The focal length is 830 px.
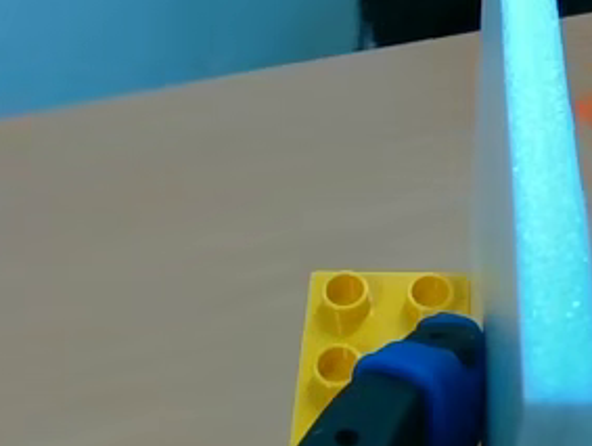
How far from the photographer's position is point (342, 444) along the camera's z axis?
0.303 ft

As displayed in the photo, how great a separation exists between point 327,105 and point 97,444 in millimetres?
211

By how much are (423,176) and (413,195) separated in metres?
0.013

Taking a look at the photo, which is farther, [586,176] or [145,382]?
[586,176]

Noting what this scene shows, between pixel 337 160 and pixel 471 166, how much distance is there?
0.063m

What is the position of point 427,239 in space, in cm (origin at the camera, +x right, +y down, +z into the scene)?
(5.6, 0.7, 34.7)

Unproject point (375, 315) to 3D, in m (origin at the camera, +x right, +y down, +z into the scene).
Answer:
(0.016, 0.019, 0.166)

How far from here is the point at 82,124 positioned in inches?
17.52

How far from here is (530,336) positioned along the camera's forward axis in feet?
0.243

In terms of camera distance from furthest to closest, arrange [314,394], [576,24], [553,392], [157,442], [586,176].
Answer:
[576,24], [586,176], [157,442], [314,394], [553,392]

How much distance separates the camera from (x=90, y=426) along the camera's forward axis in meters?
0.300

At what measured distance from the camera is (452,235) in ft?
1.133

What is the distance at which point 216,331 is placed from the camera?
325 mm

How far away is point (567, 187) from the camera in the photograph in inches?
3.27

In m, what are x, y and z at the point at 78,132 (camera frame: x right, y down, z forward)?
(-0.106, -0.043, 0.441)

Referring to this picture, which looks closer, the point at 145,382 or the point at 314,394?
the point at 314,394

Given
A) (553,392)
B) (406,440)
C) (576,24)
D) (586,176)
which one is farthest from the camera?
(576,24)

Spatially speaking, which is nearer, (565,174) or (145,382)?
(565,174)

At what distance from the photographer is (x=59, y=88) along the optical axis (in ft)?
2.655

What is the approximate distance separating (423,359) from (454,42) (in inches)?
14.83

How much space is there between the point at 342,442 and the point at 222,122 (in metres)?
0.348

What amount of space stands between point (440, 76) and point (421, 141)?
0.057 metres

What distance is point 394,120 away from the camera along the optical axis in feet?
1.356
